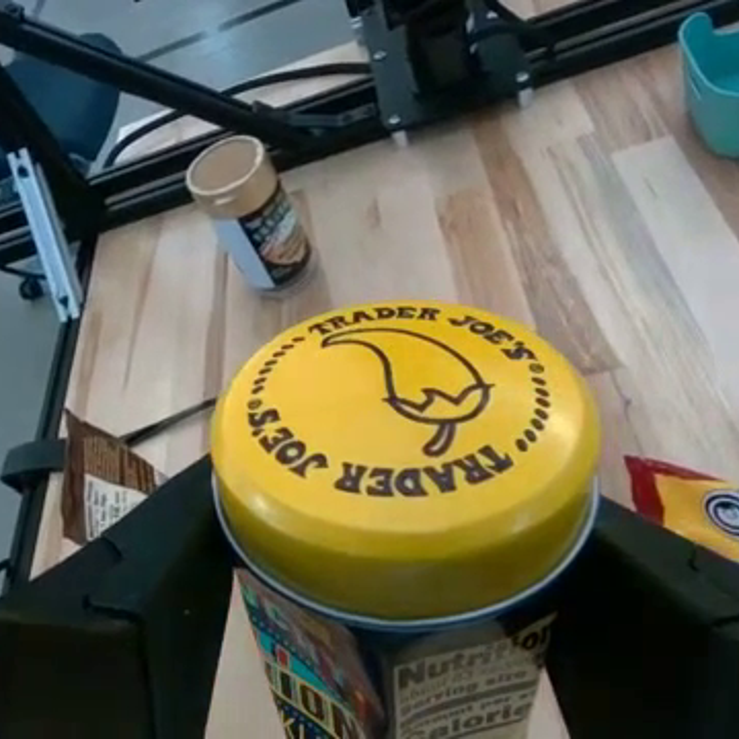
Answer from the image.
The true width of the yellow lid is 4 cm.
